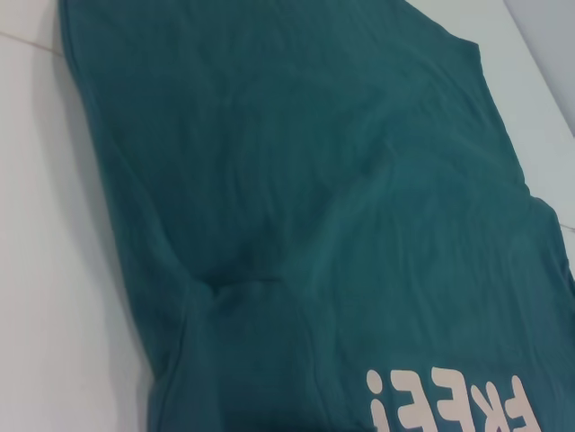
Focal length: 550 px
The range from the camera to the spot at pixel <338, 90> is 0.449 m.
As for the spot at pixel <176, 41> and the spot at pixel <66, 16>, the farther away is the spot at pixel <176, 41>.
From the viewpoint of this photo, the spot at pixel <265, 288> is 0.279 m away.
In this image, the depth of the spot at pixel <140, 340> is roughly 0.240 m.
